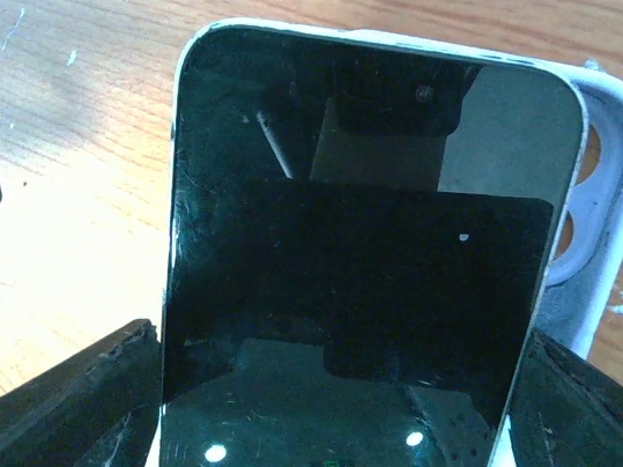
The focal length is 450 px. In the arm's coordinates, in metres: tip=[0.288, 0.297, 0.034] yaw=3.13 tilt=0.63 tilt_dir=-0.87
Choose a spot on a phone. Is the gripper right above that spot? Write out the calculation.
Phone: at (371, 184)
Where the gripper would land: (338, 341)
Offset right in the picture ≈ 0.013 m
Offset up in the picture ≈ 0.033 m
Picture right, in the arm's axes = (cos(yaw), sin(yaw)) = (cos(3.13), sin(3.13)) = (-1.000, 0.012)
Picture up, in the arm's axes = (-sin(yaw), cos(yaw)) = (-0.012, -1.000)
Move = offset right · picture right + offset up · picture up = 0.013 · (-1.000, 0.012) + 0.033 · (-0.012, -1.000) = (-0.013, -0.033) m
New position = tip + move = (0.288, 0.297) + (-0.013, -0.033) = (0.275, 0.264) m
Distance to move = √((-0.013)² + (-0.033)²) = 0.035 m
Lined up (within 0.02 m)? 0.035 ≥ 0.02, so no
